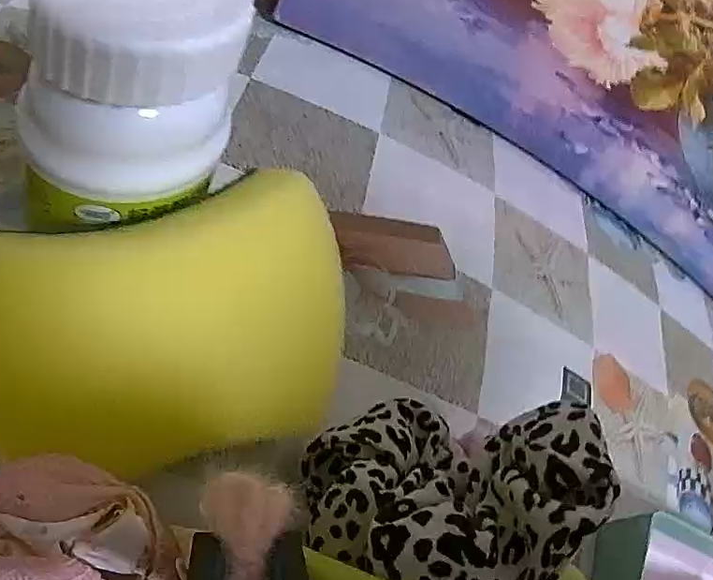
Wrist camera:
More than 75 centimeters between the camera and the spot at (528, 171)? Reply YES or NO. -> NO.
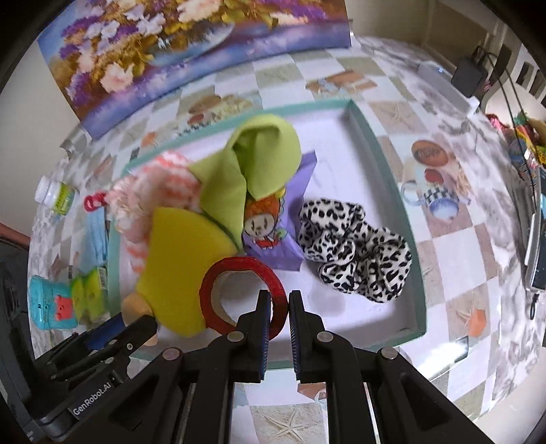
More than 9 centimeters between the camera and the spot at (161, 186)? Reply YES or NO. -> YES.
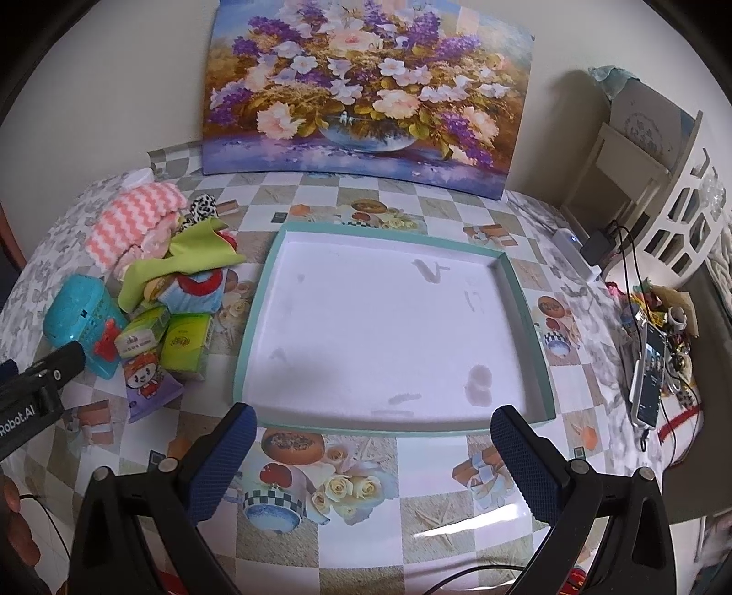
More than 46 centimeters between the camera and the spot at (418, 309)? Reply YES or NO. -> NO.
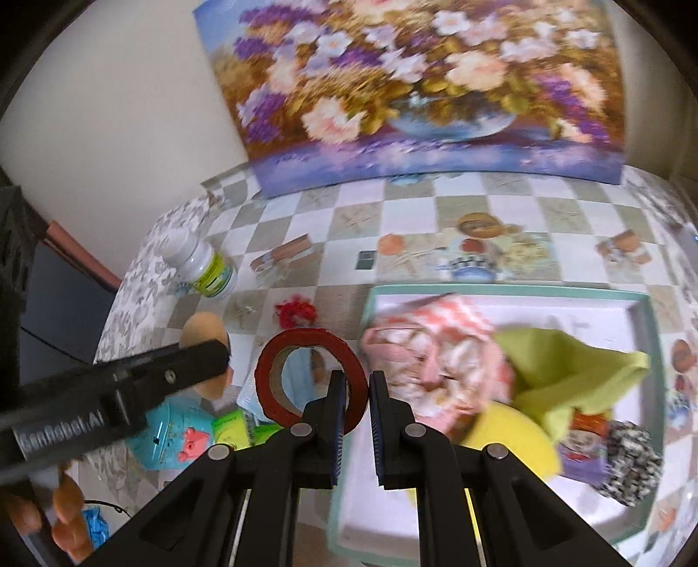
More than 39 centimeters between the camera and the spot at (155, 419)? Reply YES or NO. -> NO.
